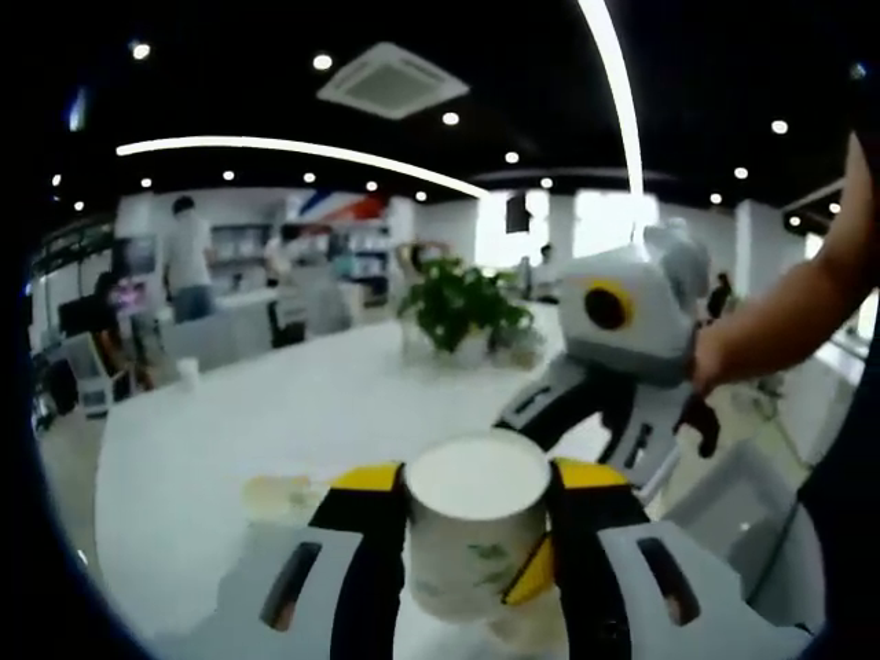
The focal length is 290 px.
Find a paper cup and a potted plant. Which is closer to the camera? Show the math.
Paper cup: at (477, 487), depth: about 8.6 cm
Potted plant: at (459, 305), depth: about 73.5 cm
Compare the depths: 8.6 < 73.5
Closer to the camera: paper cup
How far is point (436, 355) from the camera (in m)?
0.929
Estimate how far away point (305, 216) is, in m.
4.368
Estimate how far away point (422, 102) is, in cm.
186.0
